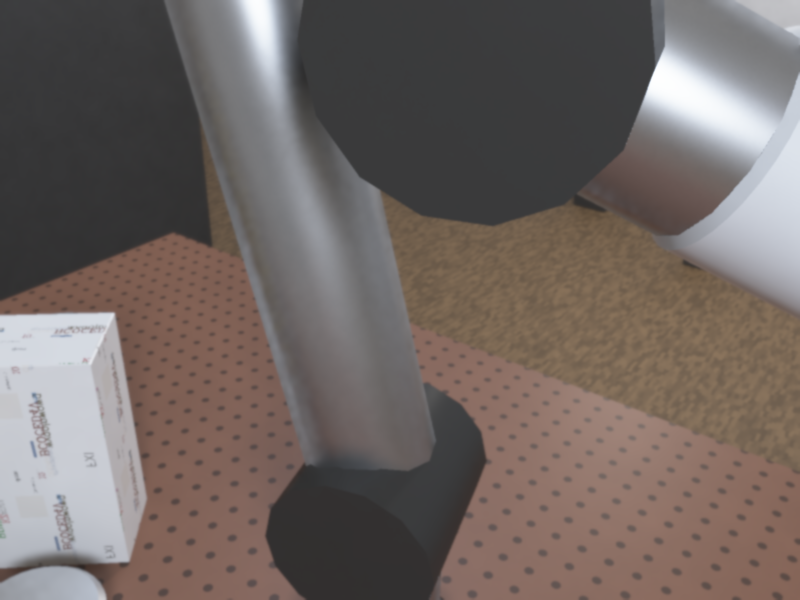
the surface at (590,317) camera distance: 86 in
farther from lens, the surface at (264,563) or the surface at (257,51): the surface at (264,563)
depth reading for the surface at (405,234): 105 in
est. distance the surface at (775,513) to the surface at (264,563): 16 in
